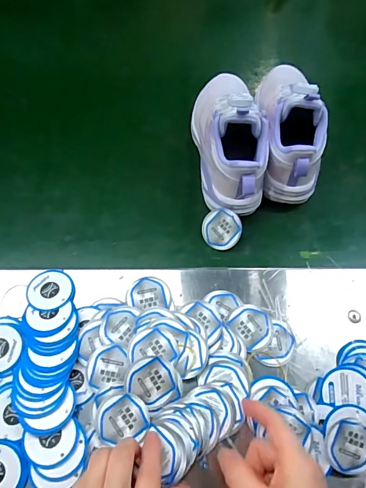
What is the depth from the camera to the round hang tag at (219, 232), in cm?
46.2
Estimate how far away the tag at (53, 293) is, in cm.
40.3
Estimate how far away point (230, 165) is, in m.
0.432
